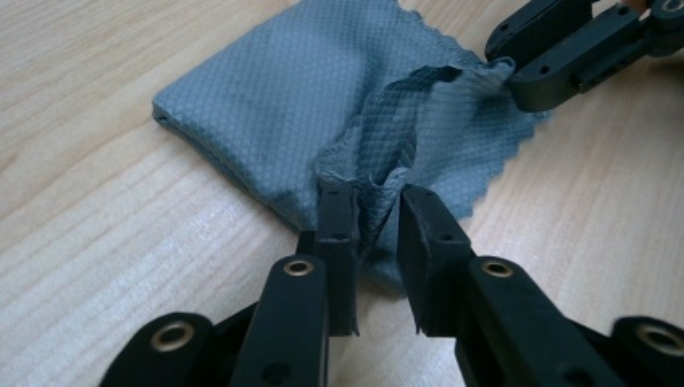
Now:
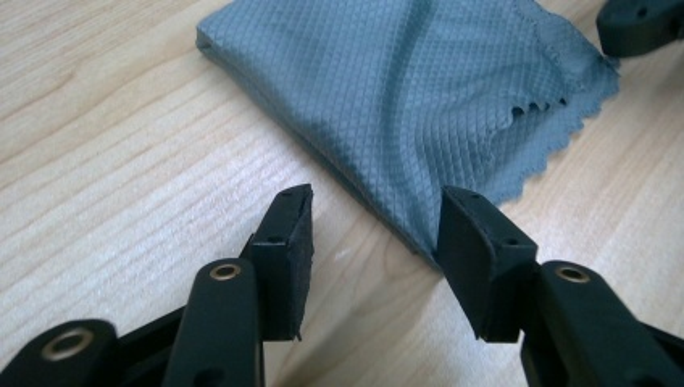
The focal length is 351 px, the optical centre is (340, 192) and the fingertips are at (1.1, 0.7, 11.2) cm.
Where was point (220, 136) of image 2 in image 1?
[186, 209]
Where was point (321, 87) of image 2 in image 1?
[285, 156]
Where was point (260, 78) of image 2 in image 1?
[223, 151]
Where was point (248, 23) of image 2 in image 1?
[206, 95]
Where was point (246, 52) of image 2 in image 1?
[206, 126]
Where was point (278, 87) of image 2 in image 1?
[242, 161]
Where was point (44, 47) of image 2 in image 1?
out of view
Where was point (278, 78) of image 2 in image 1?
[241, 151]
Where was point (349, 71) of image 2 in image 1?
[310, 137]
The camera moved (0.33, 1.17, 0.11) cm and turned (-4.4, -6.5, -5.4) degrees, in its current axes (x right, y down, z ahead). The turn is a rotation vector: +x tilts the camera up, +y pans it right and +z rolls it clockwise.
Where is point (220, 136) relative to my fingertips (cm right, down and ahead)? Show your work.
In image 1: (186, 209)
Lens distortion: small
Corrected for the turn = (186, 209) rotated by (4.4, 6.5, 5.4) degrees = (232, 170)
Disparity in y = 170 - 136 = 34 px
Pixels from centre = 170 - 192 = -22 px
Depth = (focal length · move down - pixels from centre · move ahead) / disparity = (351 · 1.17 - (-22) · 0.11) / 34 = (410.67 - (-2.42)) / 34 = 413.09 / 34 = 12.1 cm
Right of the camera = (x - centre x) · depth / focal length = (220 - 340) · 12.1 / 351 = -4.1 cm
Down from the camera = (y - centre y) · depth / focal length = (136 - 192) · 12.1 / 351 = -1.9 cm
From the fingertips = (right, down, depth) - fingertips = (-4.1, -1.9, 12.1) - (1.1, 0.7, 11.2) = (-5.2, -2.6, 0.9) cm
If I closed now, would that point be between the fingertips? no
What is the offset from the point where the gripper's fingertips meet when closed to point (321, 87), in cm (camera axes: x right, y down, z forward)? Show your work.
In image 1: (285, 156)
Lens distortion: small
Corrected for the turn = (285, 156) rotated by (4.4, 6.5, 5.4) degrees = (330, 126)
Disparity in y = 126 - 87 = 39 px
Pixels from centre = 126 - 192 = -66 px
Depth = (focal length · move down - pixels from centre · move ahead) / disparity = (351 · 1.17 - (-66) · 0.11) / 39 = (410.67 - (-7.26)) / 39 = 417.93 / 39 = 10.7 cm
Right of the camera = (x - centre x) · depth / focal length = (321 - 340) · 10.7 / 351 = -0.6 cm
Down from the camera = (y - centre y) · depth / focal length = (87 - 192) · 10.7 / 351 = -3.2 cm
From the fingertips = (right, down, depth) - fingertips = (-0.6, -3.2, 10.7) - (1.1, 0.7, 11.2) = (-1.7, -3.9, -0.5) cm
If I closed now, would that point be between the fingertips? no
